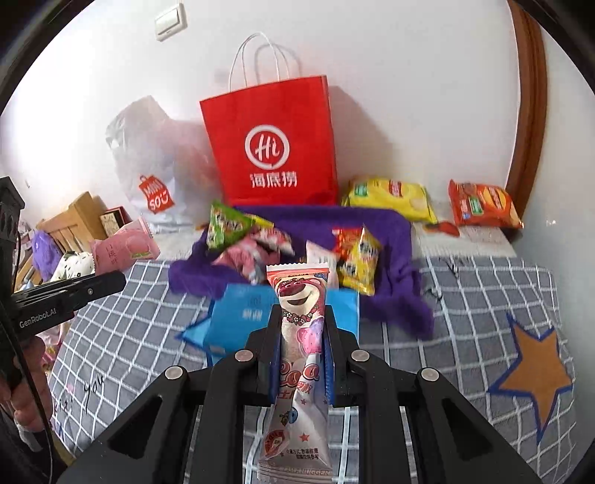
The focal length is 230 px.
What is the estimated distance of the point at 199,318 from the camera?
0.30m

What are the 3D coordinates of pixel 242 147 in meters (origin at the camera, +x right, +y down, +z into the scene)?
(-0.108, -0.194, 0.380)

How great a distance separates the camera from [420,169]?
0.44 m

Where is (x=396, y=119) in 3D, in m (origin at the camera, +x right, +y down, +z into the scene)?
(0.193, -0.273, 0.382)

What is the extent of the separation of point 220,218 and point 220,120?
0.634 ft

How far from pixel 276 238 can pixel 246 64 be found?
1.213ft

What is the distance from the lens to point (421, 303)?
0.798 feet

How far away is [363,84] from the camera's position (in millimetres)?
347

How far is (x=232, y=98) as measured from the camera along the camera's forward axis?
313mm

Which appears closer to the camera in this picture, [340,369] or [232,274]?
[340,369]

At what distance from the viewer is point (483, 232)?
36.8 centimetres

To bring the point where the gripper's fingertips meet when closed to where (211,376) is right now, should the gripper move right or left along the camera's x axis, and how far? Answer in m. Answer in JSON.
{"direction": "left", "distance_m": 0.031}

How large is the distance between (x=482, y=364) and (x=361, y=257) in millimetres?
213

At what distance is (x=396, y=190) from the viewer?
0.42m

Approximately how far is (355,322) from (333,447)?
0.427 ft

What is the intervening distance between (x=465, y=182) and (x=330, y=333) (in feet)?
1.79

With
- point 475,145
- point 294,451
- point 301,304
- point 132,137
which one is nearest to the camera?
point 294,451

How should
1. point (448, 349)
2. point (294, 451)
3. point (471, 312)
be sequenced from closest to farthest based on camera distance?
point (294, 451), point (448, 349), point (471, 312)

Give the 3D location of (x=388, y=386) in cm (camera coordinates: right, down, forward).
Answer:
(2.7, 4.1, 5.9)

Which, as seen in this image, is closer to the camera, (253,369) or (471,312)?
(253,369)

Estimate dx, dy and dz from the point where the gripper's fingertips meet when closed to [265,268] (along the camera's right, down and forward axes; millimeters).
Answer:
(-50, -17, 180)

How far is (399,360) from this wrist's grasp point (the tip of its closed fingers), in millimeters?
163

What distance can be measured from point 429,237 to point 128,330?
54.7 centimetres

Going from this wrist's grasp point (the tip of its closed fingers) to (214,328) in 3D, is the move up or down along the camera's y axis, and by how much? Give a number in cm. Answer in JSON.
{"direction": "down", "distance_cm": 4.2}

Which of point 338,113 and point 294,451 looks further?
point 338,113

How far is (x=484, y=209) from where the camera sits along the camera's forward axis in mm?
364

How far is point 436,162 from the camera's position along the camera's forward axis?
42.1cm
